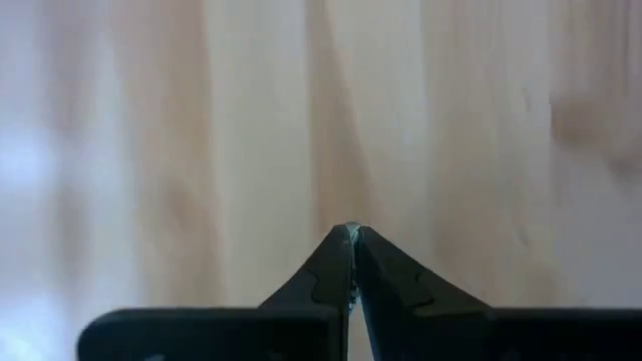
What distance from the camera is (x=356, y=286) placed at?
0.307 feet

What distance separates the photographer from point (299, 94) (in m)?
0.131

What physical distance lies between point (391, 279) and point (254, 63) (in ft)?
0.340

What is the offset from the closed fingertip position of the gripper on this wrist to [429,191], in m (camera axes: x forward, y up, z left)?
(0.018, 0.016, -0.031)

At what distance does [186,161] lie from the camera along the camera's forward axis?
0.450 feet

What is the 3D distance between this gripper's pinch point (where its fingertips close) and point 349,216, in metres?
0.022

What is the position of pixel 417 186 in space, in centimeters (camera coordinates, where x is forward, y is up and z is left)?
(12.8, -0.1, -3.7)

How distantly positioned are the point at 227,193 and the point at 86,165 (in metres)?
0.066

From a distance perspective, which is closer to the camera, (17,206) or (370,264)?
(370,264)

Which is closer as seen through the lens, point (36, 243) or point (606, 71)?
point (606, 71)

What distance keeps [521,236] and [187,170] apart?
0.449ft

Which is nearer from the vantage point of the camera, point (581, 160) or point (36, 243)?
point (581, 160)

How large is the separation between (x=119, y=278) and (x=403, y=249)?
0.404ft

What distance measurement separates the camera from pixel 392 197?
0.129 m

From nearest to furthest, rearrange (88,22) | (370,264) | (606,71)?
(370,264) < (606,71) < (88,22)

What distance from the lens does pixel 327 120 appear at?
0.130 meters

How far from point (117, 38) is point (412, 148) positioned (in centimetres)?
13.3

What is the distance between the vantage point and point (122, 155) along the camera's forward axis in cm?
14.0

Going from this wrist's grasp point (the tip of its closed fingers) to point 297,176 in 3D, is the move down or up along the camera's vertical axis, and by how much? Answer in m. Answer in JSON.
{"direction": "up", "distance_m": 0.022}

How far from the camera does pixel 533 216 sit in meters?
0.123

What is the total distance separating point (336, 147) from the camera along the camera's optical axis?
0.428 ft

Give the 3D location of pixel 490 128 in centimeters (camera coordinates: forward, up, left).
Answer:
(12.4, 2.1, -6.4)

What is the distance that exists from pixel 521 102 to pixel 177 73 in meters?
0.139

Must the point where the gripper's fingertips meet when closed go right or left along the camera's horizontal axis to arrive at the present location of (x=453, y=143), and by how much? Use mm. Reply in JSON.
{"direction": "right", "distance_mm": 40}

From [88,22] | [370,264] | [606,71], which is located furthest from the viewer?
[88,22]

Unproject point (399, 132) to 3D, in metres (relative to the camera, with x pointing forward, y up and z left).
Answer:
(0.128, 0.020, -0.030)

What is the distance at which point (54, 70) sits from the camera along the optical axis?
14.2 centimetres
